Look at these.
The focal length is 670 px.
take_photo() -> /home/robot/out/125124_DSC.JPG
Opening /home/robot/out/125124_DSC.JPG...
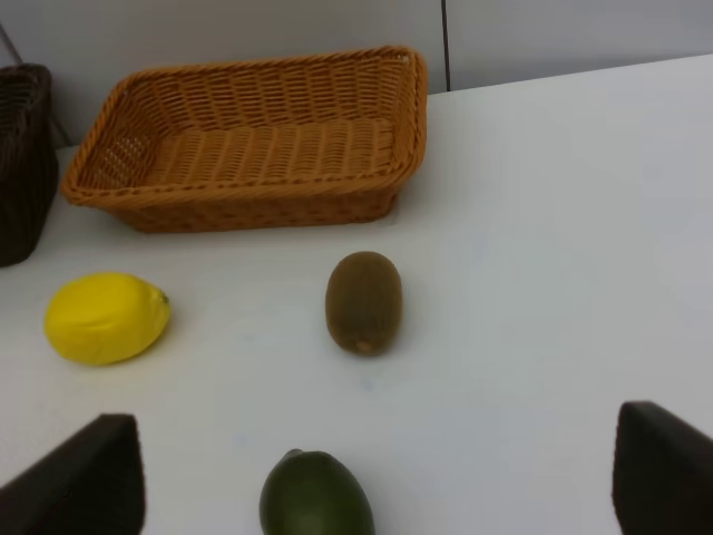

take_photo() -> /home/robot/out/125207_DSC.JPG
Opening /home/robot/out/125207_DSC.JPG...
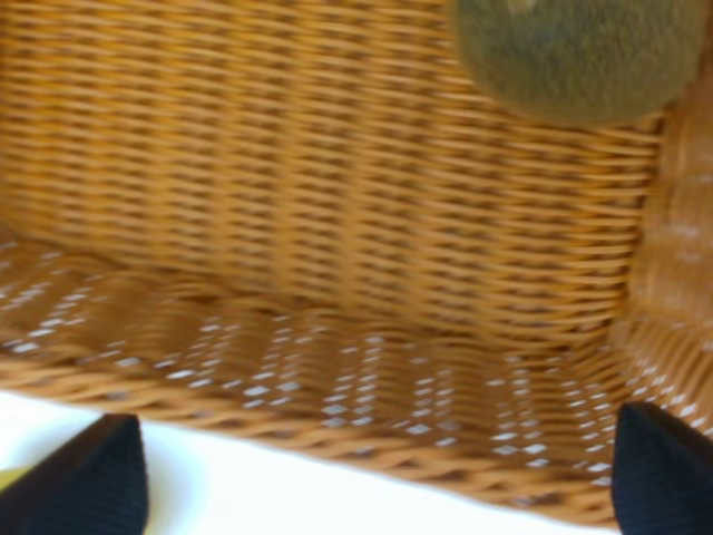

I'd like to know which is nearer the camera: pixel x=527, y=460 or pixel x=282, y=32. pixel x=527, y=460
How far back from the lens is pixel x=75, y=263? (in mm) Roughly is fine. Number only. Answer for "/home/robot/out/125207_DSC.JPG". 257
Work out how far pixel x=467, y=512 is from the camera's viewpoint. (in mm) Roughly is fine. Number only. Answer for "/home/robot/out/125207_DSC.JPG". 267
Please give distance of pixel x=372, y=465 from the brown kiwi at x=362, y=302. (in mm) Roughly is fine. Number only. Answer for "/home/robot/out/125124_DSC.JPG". 103
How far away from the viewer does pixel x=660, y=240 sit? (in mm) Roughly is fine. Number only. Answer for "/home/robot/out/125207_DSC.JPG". 230
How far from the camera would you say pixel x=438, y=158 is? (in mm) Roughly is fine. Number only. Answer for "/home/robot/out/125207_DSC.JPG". 241
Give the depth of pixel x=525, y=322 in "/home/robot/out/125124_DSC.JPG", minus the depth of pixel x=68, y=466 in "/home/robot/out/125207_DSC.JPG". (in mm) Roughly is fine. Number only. 363
